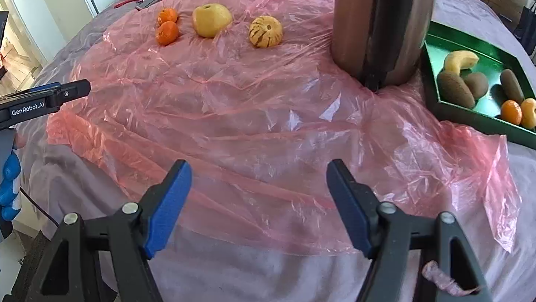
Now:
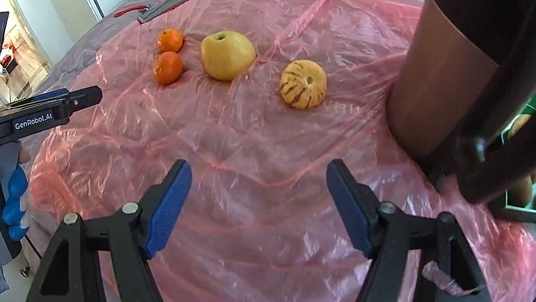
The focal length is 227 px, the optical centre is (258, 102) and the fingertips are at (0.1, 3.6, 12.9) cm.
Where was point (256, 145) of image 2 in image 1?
[233, 68]
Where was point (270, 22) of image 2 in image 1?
out of view
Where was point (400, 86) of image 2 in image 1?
[334, 29]
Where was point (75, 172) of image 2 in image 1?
[91, 108]
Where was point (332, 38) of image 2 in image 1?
[288, 5]
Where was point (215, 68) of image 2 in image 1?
[203, 28]
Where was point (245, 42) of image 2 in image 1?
[224, 10]
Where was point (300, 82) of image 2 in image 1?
[262, 28]
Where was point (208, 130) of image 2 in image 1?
[199, 64]
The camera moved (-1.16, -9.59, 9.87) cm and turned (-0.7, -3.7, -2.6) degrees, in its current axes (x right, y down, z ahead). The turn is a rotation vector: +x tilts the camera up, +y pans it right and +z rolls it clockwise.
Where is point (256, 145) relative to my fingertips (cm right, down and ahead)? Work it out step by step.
Match in image 1: (233, 68)
Lens distortion: small
Without the rotation = (233, 68) rotated by (0.7, 3.7, 2.6) degrees = (249, 65)
Disparity in y = 65 - 145 = -80 px
Pixels from centre = 65 - 102 = -37 px
Depth = (focal length * move down - pixels from centre * move ahead) / disparity = (227 * (-9.59) - (-37) * 9.87) / (-80) = (-2176.93 - (-365.19)) / (-80) = -1811.74 / (-80) = 22.6 cm
Right of the camera = (x - centre x) * depth / focal length = (256 - 258) * 22.6 / 227 = -0.2 cm
Down from the camera = (y - centre y) * depth / focal length = (145 - 102) * 22.6 / 227 = 4.3 cm
From the fingertips = (right, down, depth) - fingertips = (-0.2, 4.3, 22.6) - (0.1, 3.6, 12.9) = (-0.3, 0.7, 9.7) cm
Is that point where the fingertips would close? no
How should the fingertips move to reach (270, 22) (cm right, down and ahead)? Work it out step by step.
Match in image 1: out of view, so can't triangulate
Estimated depth: about 33.3 cm
Right of the camera: about 1.9 cm
Down from the camera: about -12.3 cm
From the fingertips = (right, down, depth) - fingertips = (1.9, -12.3, 33.3) - (0.1, 3.6, 12.9) = (1.8, -15.9, 20.4) cm
Is that point where the fingertips would close? no
